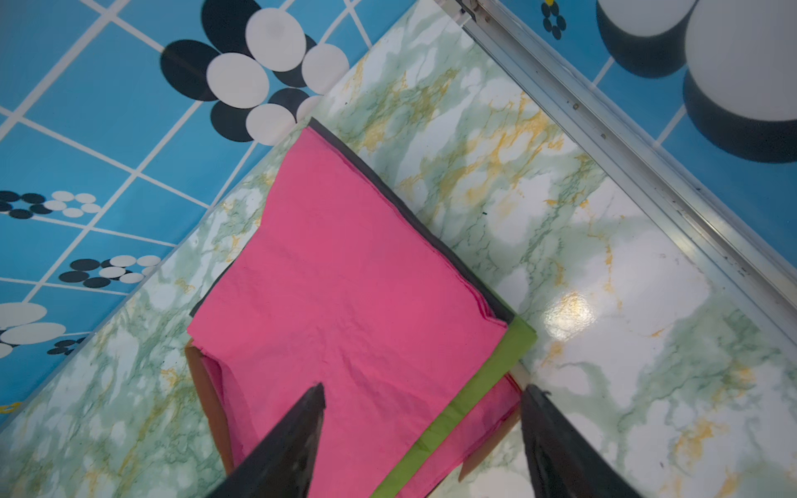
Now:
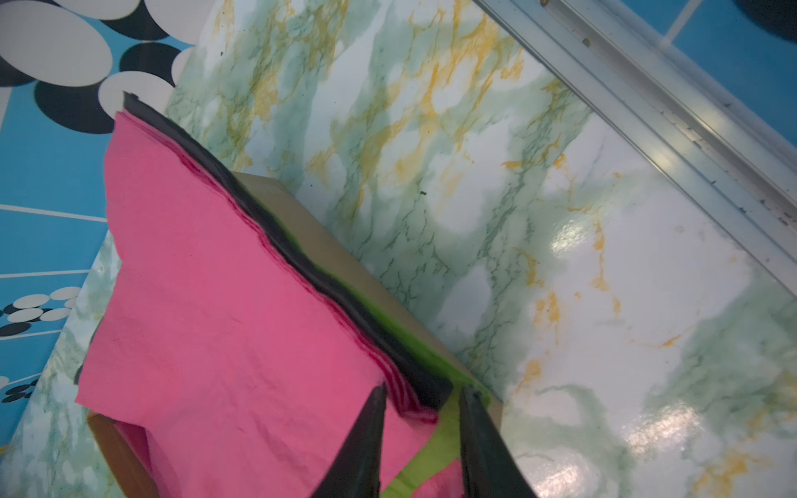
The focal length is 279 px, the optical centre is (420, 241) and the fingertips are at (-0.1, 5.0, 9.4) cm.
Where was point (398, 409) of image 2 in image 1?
[482, 314]
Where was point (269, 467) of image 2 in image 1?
[347, 392]
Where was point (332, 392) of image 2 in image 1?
[416, 328]
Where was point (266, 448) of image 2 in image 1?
[348, 375]
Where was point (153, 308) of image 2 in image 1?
[274, 262]
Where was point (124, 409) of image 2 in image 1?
[221, 342]
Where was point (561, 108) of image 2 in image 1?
[586, 171]
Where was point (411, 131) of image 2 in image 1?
[481, 172]
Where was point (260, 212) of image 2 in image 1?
[395, 198]
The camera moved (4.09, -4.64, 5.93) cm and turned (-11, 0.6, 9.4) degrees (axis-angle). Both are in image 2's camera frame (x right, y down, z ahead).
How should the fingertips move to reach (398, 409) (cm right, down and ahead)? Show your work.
Match in image 1: (482, 314)
Lens distortion: small
Corrected for the turn = (482, 314) rotated by (11, -0.6, -9.4) degrees = (484, 249)
Shift in y = 249 - 409 = -160 px
Pixels from centre = 249 - 241 = 8 px
Depth = (focal length * move down - pixels from centre * move ahead) / shift = (279 * (-4.64) - 8 * 5.93) / (-160) = (-1294.56 - 47.44) / (-160) = -1342 / (-160) = 8.4 cm
Right of the camera ≈ -0.7 cm
Down from the camera ≈ 4.7 cm
From the fingertips = (right, down, depth) - fingertips = (-0.7, 4.7, 8.4) - (-0.1, 5.0, 9.4) = (-0.6, -0.3, -1.0) cm
Between the fingers? yes
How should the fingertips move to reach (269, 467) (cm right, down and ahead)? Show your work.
Match in image 1: (347, 392)
Lens distortion: small
Corrected for the turn = (347, 392) rotated by (11, -0.6, -9.4) degrees = (369, 338)
Shift in y = 338 - 467 = -129 px
Pixels from centre = 338 - 241 = 97 px
Depth = (focal length * move down - pixels from centre * move ahead) / shift = (279 * (-4.64) - 97 * 5.93) / (-129) = (-1294.56 - 575.21) / (-129) = -1869.77 / (-129) = 14.5 cm
Right of the camera ≈ -8.0 cm
Down from the camera ≈ 11.1 cm
From the fingertips = (right, down, depth) - fingertips = (-8.0, 11.1, 14.5) - (-0.1, 5.0, 9.4) = (-7.9, 6.1, 5.1) cm
Between the fingers? no
